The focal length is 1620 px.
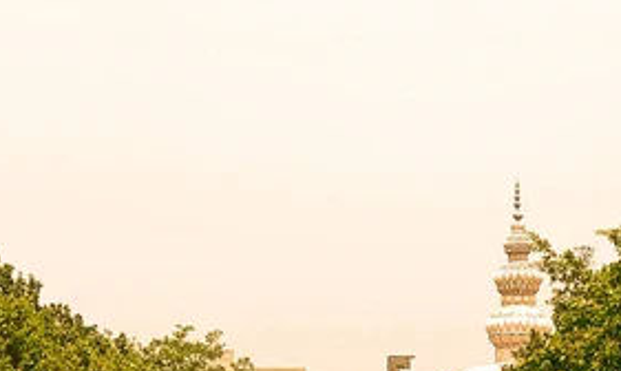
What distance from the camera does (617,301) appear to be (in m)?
20.6

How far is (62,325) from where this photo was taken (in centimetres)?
4525

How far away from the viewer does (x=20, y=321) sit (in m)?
36.2

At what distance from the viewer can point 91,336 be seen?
151ft

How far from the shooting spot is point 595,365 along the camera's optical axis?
66.7 ft

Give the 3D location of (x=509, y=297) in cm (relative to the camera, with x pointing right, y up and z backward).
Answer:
(630, -353, -5089)

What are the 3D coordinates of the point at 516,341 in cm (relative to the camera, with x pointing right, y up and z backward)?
(628, -477, -4909)

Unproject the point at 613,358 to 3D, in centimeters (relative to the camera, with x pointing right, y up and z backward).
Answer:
(385, -220, -2030)

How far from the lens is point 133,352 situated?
5012 centimetres

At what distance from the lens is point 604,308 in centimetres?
2067

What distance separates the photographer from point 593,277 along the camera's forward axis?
22.3 metres

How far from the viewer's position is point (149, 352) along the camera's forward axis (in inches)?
2116
